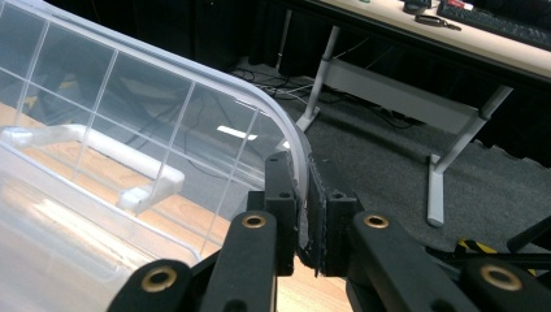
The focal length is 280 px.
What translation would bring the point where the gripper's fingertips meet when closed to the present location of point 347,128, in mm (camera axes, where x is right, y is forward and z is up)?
(429, 1589, 174)

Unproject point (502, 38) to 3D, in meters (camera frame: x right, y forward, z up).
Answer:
(0.725, 0.894, 0.375)

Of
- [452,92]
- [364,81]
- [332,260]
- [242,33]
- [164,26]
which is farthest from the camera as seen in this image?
[242,33]

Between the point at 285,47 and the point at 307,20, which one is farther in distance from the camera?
the point at 285,47

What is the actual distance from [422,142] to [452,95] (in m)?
0.32

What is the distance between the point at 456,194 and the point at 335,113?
797mm

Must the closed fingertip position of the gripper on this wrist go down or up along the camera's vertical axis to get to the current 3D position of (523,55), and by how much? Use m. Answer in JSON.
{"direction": "up", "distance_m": 0.295}

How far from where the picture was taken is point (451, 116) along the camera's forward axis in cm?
132.7

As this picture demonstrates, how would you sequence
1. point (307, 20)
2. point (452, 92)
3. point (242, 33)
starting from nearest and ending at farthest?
point (452, 92)
point (307, 20)
point (242, 33)

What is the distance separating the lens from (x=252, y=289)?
50mm

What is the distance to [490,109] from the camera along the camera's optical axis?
119.4 centimetres

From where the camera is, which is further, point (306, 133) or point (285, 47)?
point (285, 47)

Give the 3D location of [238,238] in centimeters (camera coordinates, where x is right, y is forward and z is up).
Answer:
(-0.8, 6.4, -1.9)

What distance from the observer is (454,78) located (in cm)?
150.7

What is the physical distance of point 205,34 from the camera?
4.656ft

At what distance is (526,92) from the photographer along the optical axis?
712mm

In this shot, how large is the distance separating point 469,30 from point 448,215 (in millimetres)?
852

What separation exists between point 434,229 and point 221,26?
1477mm

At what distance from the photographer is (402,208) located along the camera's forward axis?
1.33 metres

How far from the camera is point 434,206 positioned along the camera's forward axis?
1.33 meters

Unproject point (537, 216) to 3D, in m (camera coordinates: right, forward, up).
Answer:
(1.354, 1.449, -0.312)

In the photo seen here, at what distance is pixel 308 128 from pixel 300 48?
22.69 inches

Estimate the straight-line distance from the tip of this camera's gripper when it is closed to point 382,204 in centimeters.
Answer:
133.2

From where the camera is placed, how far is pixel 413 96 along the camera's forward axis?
4.454 feet

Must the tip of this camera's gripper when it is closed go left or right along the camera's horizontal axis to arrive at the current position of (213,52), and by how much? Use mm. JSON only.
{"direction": "left", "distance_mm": 351}

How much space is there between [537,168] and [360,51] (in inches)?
52.64
